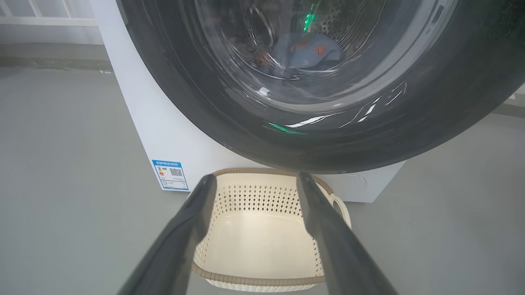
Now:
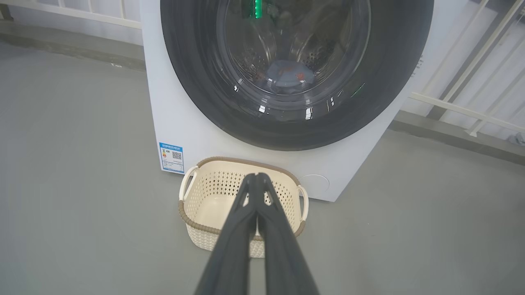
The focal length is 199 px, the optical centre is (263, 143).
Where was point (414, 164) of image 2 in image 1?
[454, 142]
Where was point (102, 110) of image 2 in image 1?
[92, 125]
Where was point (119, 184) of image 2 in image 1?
[115, 212]
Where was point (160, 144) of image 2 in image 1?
[154, 161]
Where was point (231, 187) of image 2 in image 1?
[246, 201]
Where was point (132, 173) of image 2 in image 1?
[129, 197]
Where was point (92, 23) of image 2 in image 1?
[74, 30]
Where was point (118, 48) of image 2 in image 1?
[105, 53]
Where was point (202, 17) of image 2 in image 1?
out of view
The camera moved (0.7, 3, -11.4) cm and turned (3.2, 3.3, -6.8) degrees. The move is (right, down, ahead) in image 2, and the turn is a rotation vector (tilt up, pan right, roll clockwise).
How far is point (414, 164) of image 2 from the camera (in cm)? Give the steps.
Match in image 1: (454, 142)
Lens distortion: too large to triangulate
Depth by eye ≈ 96.5 cm
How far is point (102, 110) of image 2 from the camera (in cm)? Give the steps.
Match in image 1: (92, 125)
Lens distortion: too large to triangulate
Depth by eye ≈ 72.1 cm
